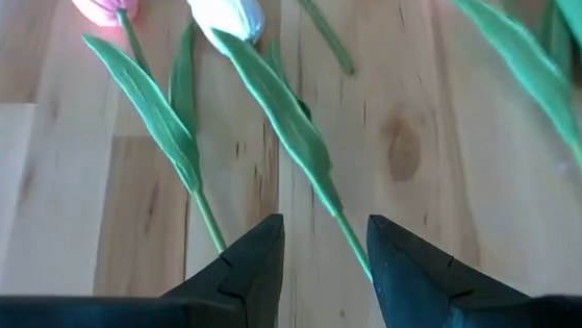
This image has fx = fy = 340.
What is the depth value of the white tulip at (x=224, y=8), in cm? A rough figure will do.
That's 16 centimetres.
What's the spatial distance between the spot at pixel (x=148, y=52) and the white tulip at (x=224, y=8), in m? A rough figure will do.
~0.06 metres
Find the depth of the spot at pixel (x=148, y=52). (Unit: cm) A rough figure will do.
Looks like 19 centimetres.
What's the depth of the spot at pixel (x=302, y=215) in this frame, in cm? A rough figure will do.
About 17 centimetres from the camera.
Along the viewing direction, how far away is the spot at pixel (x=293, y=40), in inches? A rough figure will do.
It's roughly 8 inches from the lens.
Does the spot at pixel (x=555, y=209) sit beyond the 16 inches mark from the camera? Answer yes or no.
no
